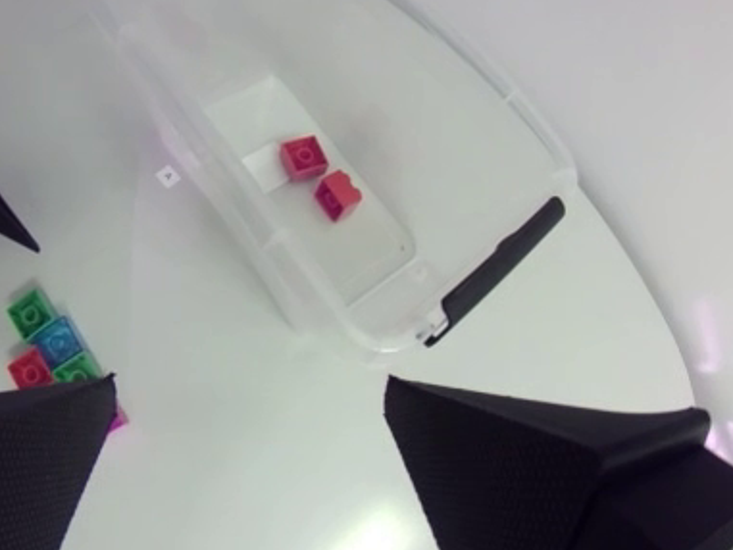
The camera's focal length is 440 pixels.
Q: Hey, which is nearer the camera, the spot at pixel (224, 125) or the spot at pixel (97, 229)?
A. the spot at pixel (224, 125) B. the spot at pixel (97, 229)
A: B
Q: How far off is the spot at pixel (179, 327) from whoever took this picture?
A. 49.3 cm B. 31.3 cm
A: B
Q: The spot at pixel (75, 129) is how far from the camera?
A. 32.3 cm B. 60.3 cm C. 112.6 cm D. 17.3 cm
A: A
Q: Based on this photo, what's the distance between the spot at pixel (75, 129) and the spot at pixel (97, 229)?
A. 11.0 cm B. 17.3 cm
A: A
Q: How far back from the spot at pixel (526, 106) is the spot at pixel (329, 2) along the optical axis?
A. 9.5 cm B. 5.0 cm C. 2.6 cm
A: B
Q: Is the spot at pixel (152, 331) more than 70 cm from where the picture was taken?
A. No B. Yes
A: A
